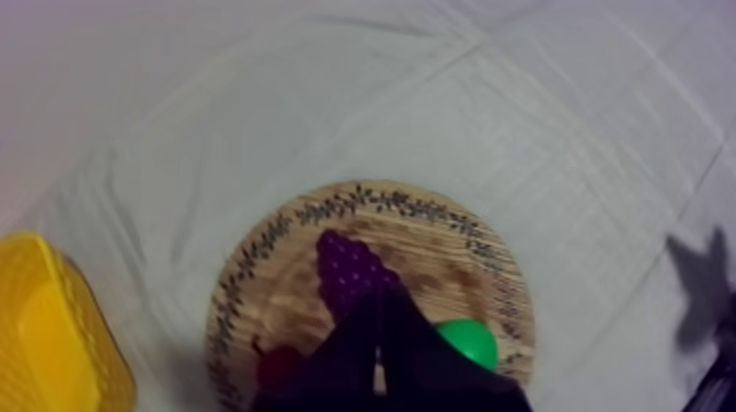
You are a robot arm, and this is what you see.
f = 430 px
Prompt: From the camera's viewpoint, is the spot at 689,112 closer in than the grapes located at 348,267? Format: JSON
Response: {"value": false}

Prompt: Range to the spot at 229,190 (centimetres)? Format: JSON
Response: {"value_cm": 45.1}

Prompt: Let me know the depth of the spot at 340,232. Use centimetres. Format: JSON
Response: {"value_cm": 42.9}

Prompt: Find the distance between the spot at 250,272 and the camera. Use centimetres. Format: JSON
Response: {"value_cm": 41.2}

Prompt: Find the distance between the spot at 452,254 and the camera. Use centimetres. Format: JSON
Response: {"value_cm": 41.9}

